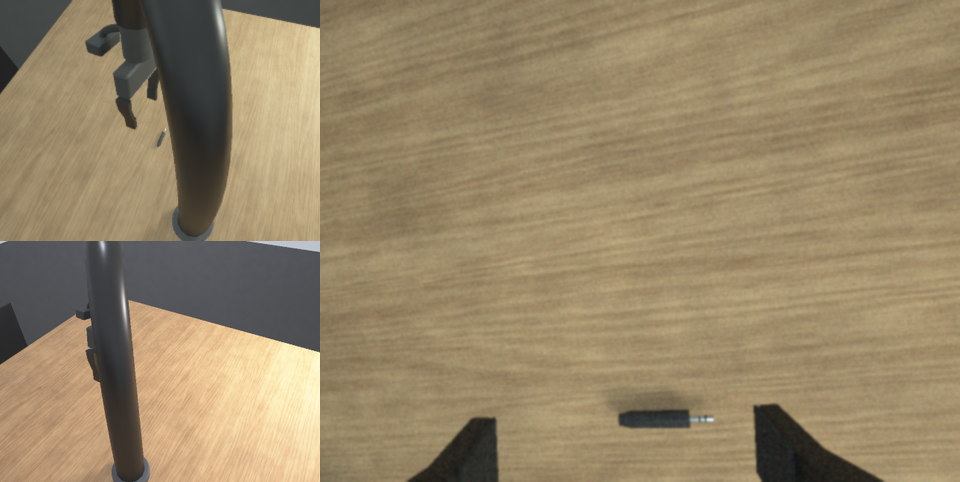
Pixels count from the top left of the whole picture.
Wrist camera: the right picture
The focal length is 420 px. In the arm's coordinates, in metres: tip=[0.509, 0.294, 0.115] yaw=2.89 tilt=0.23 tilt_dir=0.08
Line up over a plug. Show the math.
Plug: at (660, 419)
Spot straight below the gripper: (660, 339)
Offset right in the image ≈ -0.001 m
Offset up in the image ≈ -0.045 m
Image right, in the arm's axes = (cos(yaw), sin(yaw)) = (cos(2.89), sin(2.89)) = (-0.969, 0.249)
Image up, in the arm's axes = (-sin(yaw), cos(yaw)) = (-0.249, -0.969)
Move = offset right × image right + offset up × image up = -0.001 × (-0.969, 0.249) + (-0.045) × (-0.249, -0.969) = (0.012, 0.043) m
New position = tip + move = (0.509, 0.294) + (0.012, 0.043) = (0.521, 0.337) m
Length of the move = √(0.012² + 0.043²) = 0.045 m
Lined up already (within 0.02 m)? 0.045 ≥ 0.02, so no
